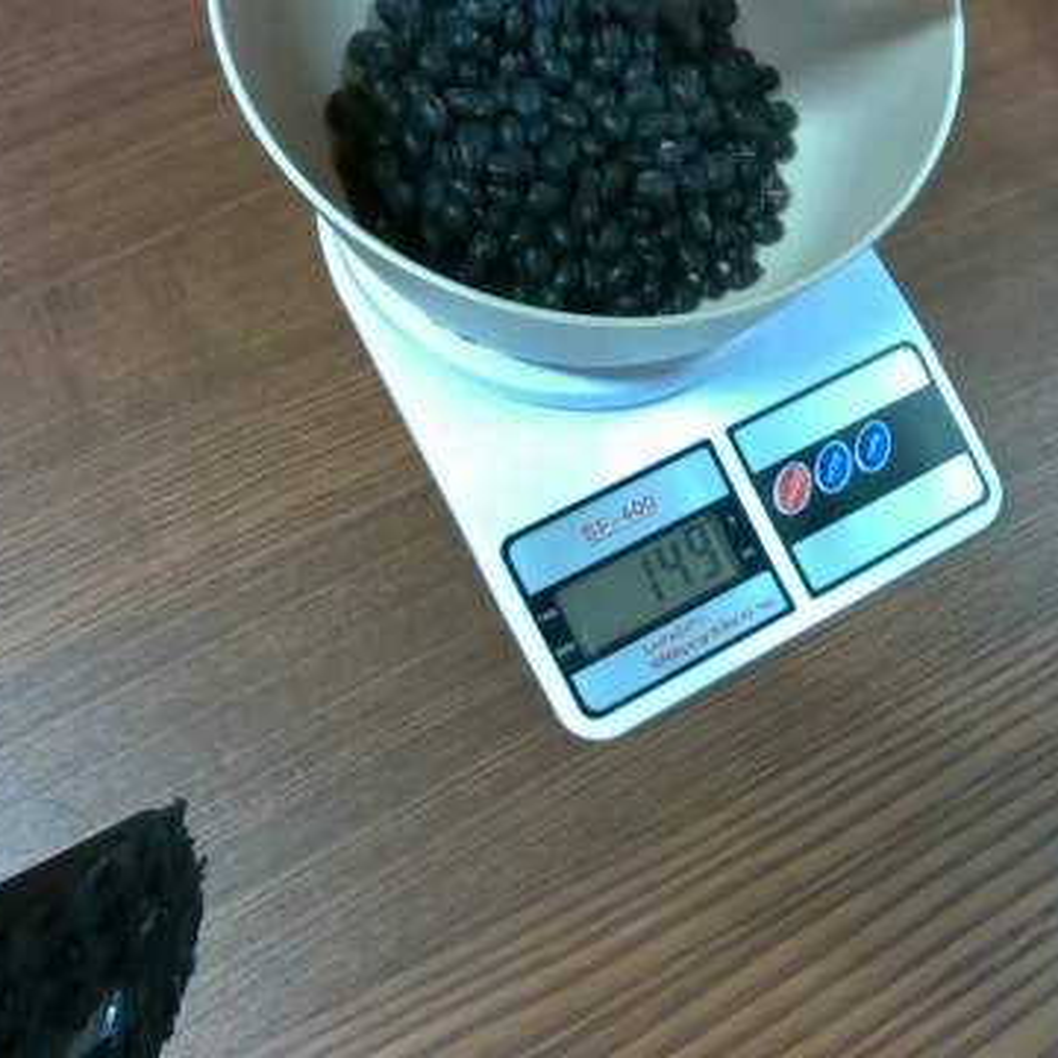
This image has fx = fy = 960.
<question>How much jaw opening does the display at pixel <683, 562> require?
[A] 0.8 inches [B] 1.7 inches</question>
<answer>A</answer>
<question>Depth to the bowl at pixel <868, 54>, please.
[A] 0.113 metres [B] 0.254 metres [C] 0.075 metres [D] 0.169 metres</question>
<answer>B</answer>
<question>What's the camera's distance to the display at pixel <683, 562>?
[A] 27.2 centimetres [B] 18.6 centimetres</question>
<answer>A</answer>
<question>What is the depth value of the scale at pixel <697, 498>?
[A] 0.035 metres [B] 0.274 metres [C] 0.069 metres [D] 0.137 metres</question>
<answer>B</answer>
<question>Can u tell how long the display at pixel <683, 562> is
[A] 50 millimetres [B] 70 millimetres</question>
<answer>A</answer>
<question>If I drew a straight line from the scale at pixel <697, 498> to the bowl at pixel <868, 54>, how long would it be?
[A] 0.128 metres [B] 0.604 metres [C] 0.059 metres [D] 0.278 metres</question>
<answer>A</answer>
